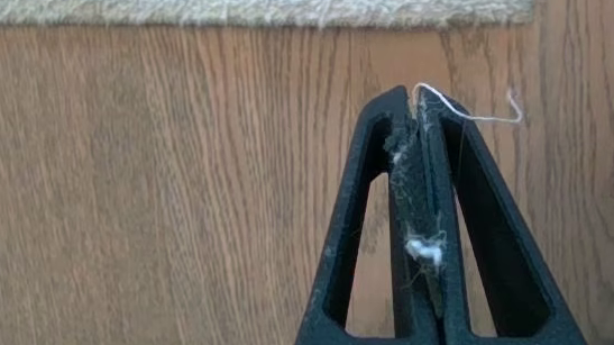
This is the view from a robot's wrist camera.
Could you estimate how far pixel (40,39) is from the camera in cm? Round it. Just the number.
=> 45
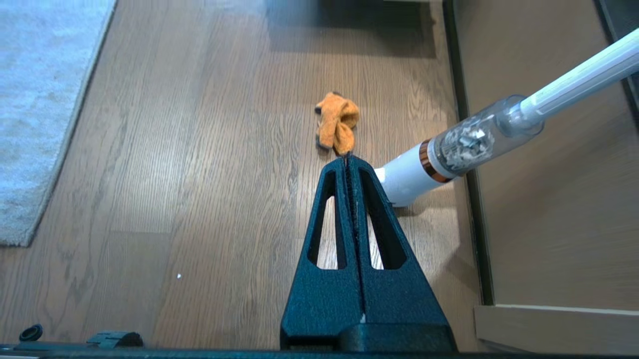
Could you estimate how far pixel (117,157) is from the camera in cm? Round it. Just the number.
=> 72
